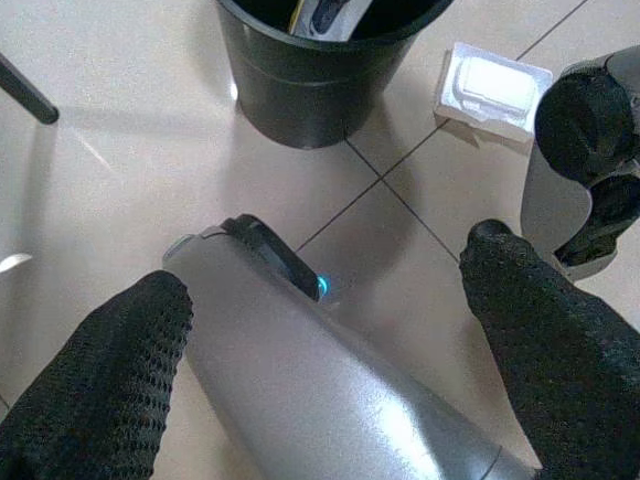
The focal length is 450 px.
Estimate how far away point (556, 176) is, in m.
0.371
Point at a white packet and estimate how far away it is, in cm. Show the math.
Position in the image: (491, 86)
Endpoints: (479, 129), (503, 57)
Size in pixels = √((503 - 479)² + (129 - 57)²) = 76 px
Real size ≈ 11.4 cm
Depth = focal length · real size / size in pixels = 450 · 11.4 / 76 = 67.5 cm
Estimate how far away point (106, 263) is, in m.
0.586
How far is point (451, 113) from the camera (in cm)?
64.3
